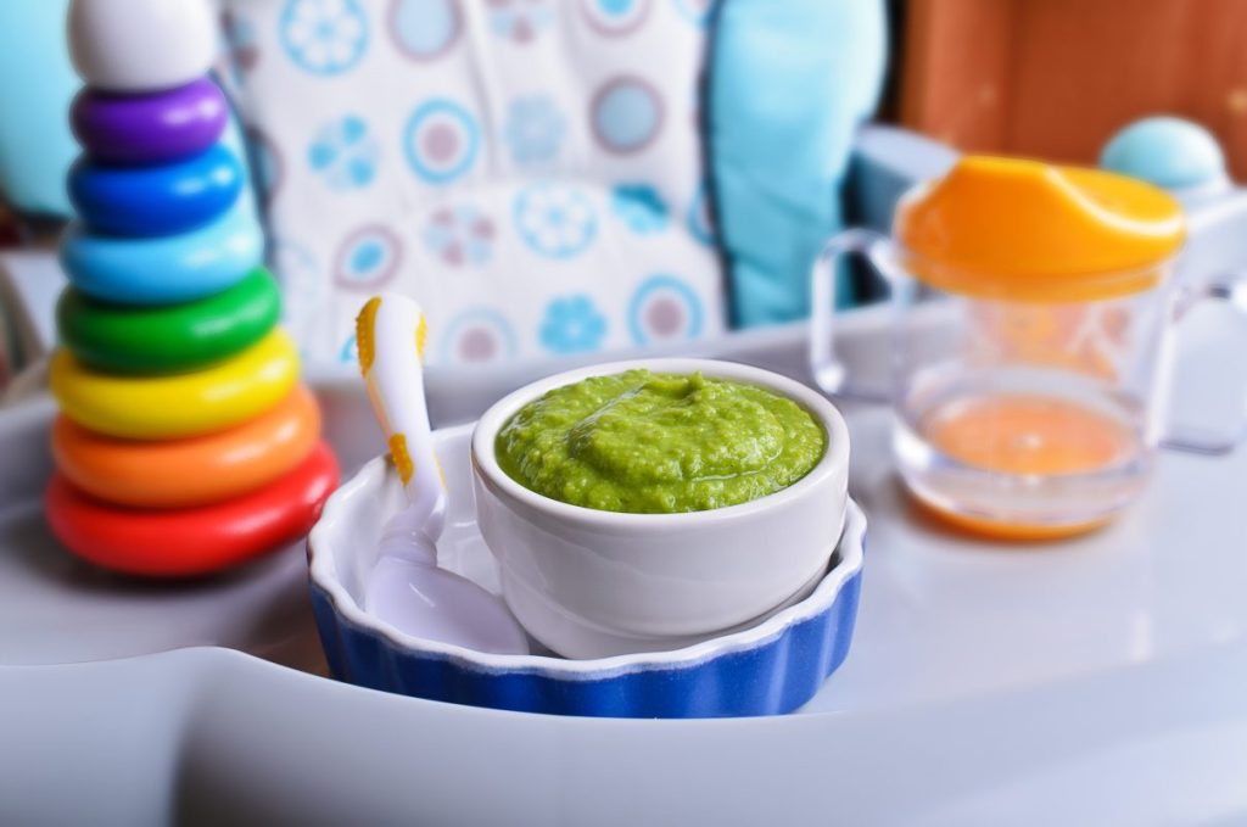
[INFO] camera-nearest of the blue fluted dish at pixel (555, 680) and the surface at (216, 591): The blue fluted dish at pixel (555, 680).
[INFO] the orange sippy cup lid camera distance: 56.3 cm.
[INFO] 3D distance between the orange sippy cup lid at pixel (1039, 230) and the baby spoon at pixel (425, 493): 22.4 cm.
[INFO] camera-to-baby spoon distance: 44.9 cm.
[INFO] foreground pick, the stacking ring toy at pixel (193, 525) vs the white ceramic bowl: The white ceramic bowl.
